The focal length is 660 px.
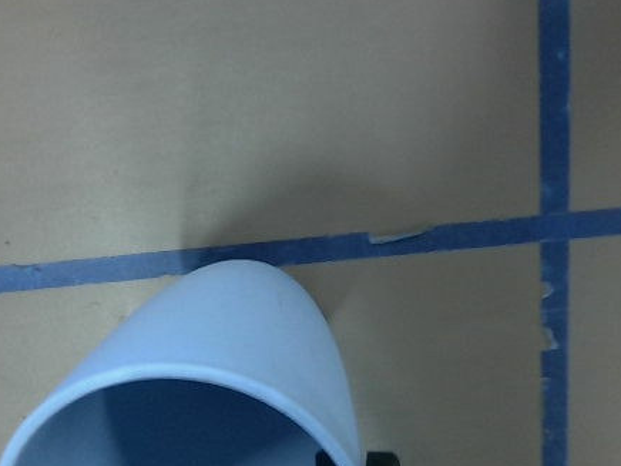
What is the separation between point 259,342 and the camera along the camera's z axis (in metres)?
0.161

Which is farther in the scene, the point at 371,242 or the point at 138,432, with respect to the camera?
the point at 371,242

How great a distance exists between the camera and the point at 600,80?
243 mm

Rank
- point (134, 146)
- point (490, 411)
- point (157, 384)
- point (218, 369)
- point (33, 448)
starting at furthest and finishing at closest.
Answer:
point (490, 411) → point (134, 146) → point (157, 384) → point (33, 448) → point (218, 369)

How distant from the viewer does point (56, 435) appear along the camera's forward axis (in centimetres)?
17.8

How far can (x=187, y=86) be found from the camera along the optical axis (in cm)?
24.8

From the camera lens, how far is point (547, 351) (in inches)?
10.52

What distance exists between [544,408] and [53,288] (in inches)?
8.24

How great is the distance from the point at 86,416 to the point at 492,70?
7.16 inches

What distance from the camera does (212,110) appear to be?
0.250 meters

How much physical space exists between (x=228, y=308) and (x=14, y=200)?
12.9cm

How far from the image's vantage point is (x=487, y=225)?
0.256 m

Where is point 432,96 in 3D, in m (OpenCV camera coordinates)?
(0.045, -0.051, 0.246)

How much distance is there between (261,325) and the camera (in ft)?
0.571

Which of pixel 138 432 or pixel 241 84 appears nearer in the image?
pixel 138 432

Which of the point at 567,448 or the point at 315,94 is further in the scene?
the point at 567,448

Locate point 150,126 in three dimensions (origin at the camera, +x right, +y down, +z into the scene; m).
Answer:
(-0.061, -0.041, 0.252)

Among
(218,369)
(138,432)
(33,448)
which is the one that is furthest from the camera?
(138,432)

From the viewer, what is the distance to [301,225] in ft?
0.849

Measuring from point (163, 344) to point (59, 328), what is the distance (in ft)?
0.470

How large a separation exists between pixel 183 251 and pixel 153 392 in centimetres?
5.9

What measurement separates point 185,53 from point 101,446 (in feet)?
0.461

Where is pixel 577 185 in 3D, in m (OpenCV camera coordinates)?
(0.101, -0.018, 0.252)
